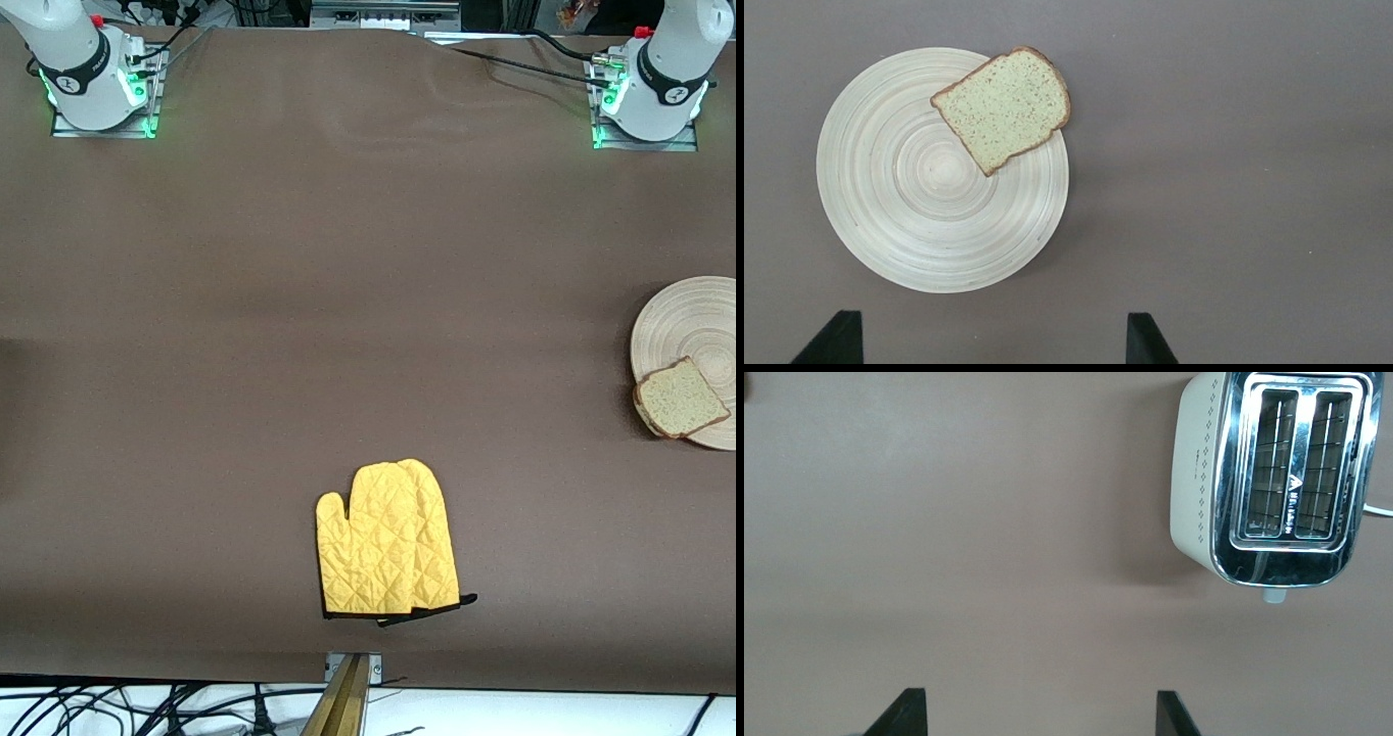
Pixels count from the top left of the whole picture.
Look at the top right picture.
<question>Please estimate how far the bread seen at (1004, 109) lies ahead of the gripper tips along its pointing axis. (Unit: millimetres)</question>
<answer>351 mm</answer>
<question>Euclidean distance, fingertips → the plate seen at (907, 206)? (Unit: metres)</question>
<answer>0.428 m</answer>
